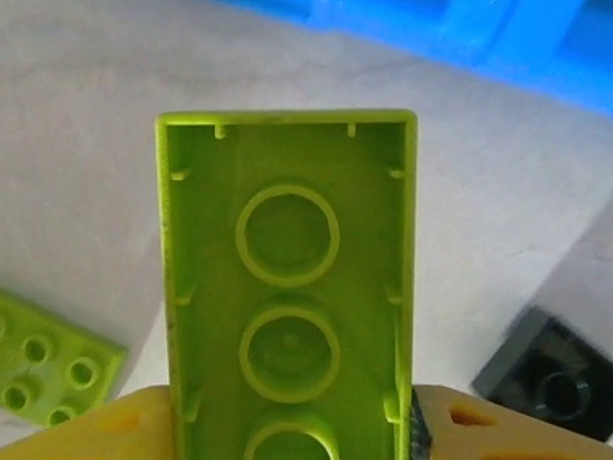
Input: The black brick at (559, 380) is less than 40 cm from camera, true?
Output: yes
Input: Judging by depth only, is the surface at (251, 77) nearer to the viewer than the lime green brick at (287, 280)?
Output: no
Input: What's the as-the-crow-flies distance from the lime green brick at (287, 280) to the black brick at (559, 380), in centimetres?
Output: About 12.1 cm.
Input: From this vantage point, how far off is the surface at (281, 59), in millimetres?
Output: Estimated at 199 mm.
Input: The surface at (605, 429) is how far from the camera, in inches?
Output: I'd estimate 6.9 in.
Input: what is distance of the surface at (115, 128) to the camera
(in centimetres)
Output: 20.4 cm or so.
